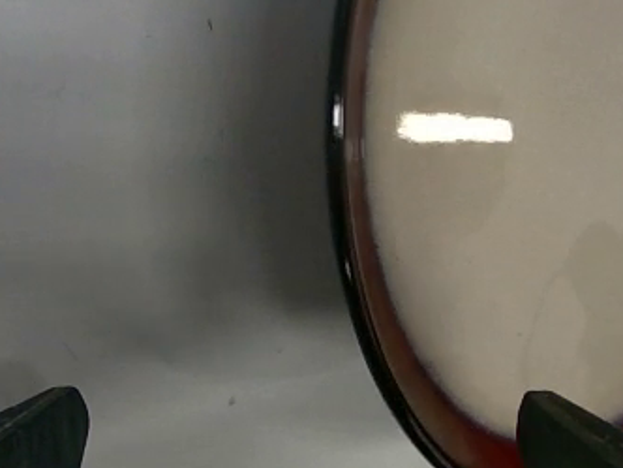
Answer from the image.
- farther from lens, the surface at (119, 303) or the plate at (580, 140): The plate at (580, 140).
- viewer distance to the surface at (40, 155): 16.3 centimeters.
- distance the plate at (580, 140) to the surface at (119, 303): 13.3 centimeters.
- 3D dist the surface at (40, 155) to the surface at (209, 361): 6.9 centimeters.
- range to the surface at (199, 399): 19.8 centimeters.
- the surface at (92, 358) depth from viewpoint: 17.6 centimeters.
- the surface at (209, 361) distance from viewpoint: 19.8 centimeters.
